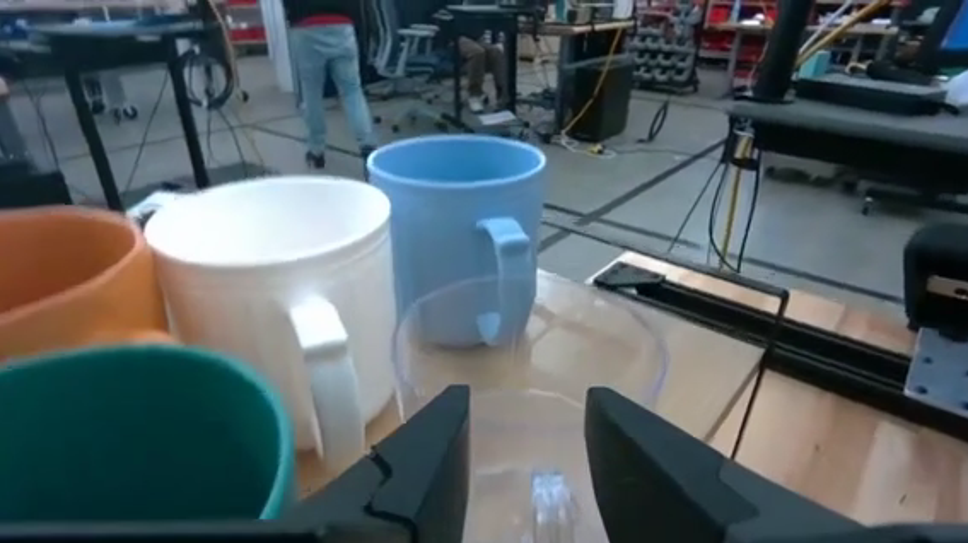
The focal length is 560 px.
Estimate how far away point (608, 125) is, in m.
4.420
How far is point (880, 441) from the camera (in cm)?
43.3
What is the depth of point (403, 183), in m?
0.235
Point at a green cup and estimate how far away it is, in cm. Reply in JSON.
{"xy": [116, 432], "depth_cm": 11.3}
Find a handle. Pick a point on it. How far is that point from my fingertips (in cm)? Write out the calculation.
Where the fingertips would meet: at (530, 409), depth ≈ 11.0 cm
Handle: at (313, 315), depth ≈ 16.8 cm
Ahead = object depth − fingertip depth = 16.8 − 11.0 = 5.8 cm
Right of the fingertips ≈ -6.1 cm
Down from the fingertips ≈ -1.8 cm
Straight-line distance = √(ahead² + right² + down²) = √(5.8² + (-6.1)² + (-1.8)²) = 8.6 cm
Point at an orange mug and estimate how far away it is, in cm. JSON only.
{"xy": [17, 316], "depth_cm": 12.8}
